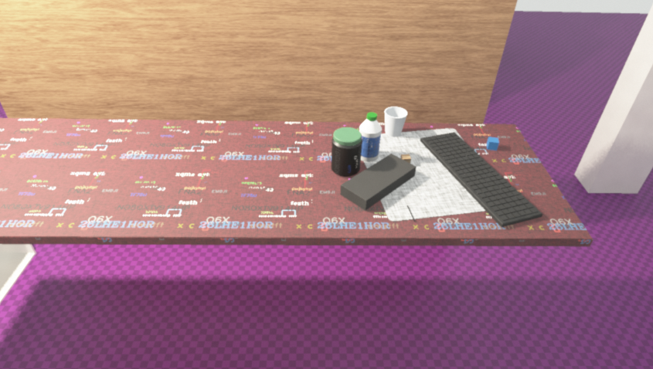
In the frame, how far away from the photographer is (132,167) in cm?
133.8

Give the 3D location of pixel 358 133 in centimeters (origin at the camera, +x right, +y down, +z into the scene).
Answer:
(9.3, -14.7, 128.9)

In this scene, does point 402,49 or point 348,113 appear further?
point 348,113

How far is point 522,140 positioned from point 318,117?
801mm

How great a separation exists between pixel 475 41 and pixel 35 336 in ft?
7.070

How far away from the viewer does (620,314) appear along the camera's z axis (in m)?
2.053

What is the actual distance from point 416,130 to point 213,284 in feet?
4.004

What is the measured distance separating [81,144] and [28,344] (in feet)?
3.311

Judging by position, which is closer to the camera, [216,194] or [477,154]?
[216,194]

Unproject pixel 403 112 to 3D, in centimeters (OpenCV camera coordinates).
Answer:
(25.5, -24.1, 150.0)

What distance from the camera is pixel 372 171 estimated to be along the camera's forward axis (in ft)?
4.231

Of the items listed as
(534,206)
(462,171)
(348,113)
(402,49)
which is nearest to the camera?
(534,206)

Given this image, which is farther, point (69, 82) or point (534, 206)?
point (69, 82)

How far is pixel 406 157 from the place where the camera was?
53.95 inches

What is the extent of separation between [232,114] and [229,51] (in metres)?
0.274

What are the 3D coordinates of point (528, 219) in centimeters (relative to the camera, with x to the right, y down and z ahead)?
(53.7, 9.3, 119.3)

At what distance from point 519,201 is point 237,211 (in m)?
0.766

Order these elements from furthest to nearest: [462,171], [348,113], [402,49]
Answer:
[348,113]
[402,49]
[462,171]

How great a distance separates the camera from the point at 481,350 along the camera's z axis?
1894mm

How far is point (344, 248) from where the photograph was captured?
2.335 m

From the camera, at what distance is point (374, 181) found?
4.120ft

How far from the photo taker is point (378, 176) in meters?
1.273

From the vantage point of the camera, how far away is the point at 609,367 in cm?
184.5
